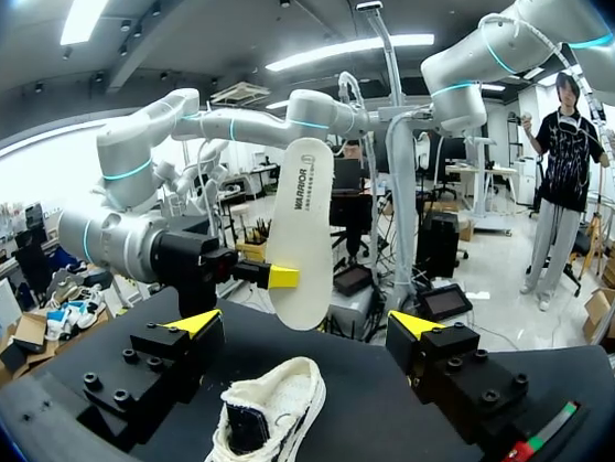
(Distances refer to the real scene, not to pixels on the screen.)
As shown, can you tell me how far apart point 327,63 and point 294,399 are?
5385 millimetres

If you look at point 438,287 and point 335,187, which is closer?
point 438,287

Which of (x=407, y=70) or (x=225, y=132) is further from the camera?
(x=407, y=70)

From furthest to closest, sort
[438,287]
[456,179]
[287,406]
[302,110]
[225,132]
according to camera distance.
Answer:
[456,179]
[438,287]
[225,132]
[302,110]
[287,406]

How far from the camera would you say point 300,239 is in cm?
28.5

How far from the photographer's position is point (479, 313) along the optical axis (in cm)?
123.5

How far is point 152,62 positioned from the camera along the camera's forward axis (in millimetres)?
2629

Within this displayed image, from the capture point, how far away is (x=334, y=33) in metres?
3.071

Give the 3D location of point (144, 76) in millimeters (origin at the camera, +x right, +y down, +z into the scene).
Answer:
(-3216, -3071, 2994)

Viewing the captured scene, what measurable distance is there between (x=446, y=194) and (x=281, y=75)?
4.609 meters

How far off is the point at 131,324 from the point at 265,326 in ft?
1.211

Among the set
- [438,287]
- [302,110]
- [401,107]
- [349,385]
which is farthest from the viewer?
[438,287]

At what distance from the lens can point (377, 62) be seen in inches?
153.55

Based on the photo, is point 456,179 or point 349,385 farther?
point 456,179

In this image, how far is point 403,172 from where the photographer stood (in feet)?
2.880

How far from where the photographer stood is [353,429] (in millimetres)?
216

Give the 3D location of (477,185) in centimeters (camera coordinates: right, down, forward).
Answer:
(259.2, -69.1, 281.2)

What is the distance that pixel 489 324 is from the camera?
1108 mm

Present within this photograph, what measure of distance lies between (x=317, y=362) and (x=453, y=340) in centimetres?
33.2

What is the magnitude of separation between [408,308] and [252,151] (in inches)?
237.02

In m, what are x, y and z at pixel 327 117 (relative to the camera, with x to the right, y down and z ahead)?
(0.056, -0.309, 0.581)

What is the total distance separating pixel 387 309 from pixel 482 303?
86.8 cm

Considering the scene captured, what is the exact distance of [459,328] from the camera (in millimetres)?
75
